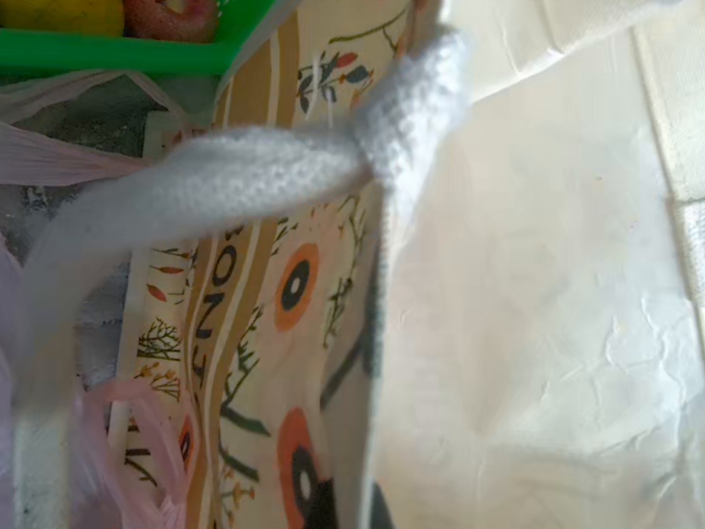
point <103, 127> vs point <590, 163> farther: point <103, 127>
point <646, 148> compared to point <336, 454>, nearer: point <336, 454>
depth at point <647, 128> (inches): 7.6
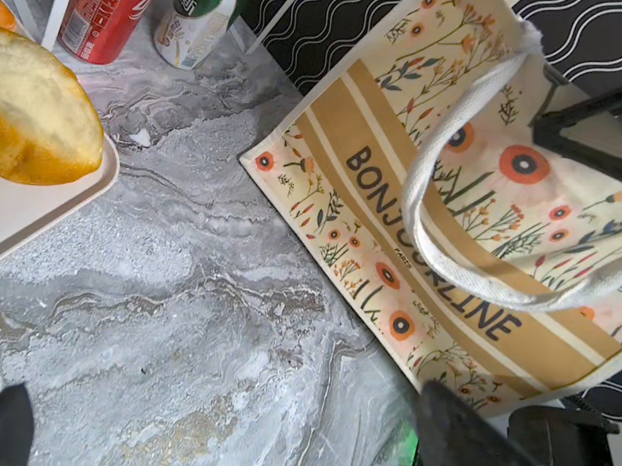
point <140, 262> compared to point <312, 384>, nearer: point <140, 262>
depth at point <416, 405> (inches): 20.2
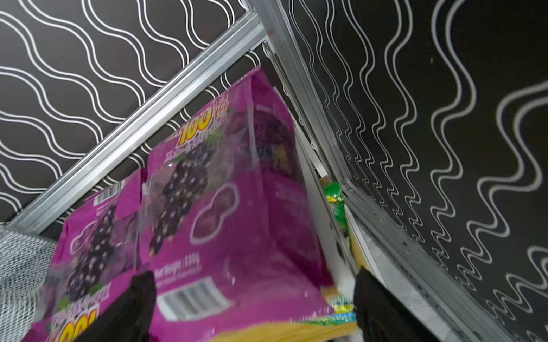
point <515, 28> compared to point <326, 125>, nearer: point <515, 28>
depth at point <215, 192> (inches): 5.6
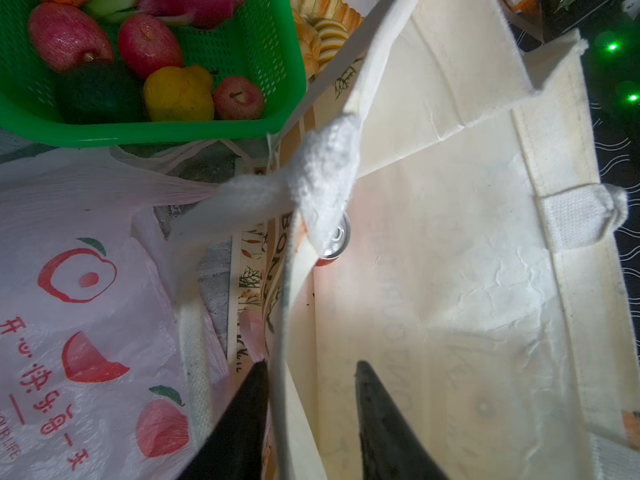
point <490, 345> compared to point <261, 113>, nearer: point <490, 345>
depth at point <372, 387> (inches): 3.2
